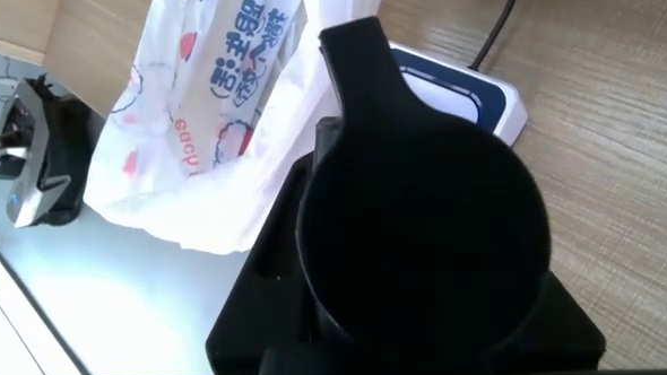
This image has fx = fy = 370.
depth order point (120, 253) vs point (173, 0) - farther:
point (120, 253)
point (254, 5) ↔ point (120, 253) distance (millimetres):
1597
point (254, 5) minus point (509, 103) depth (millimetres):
155
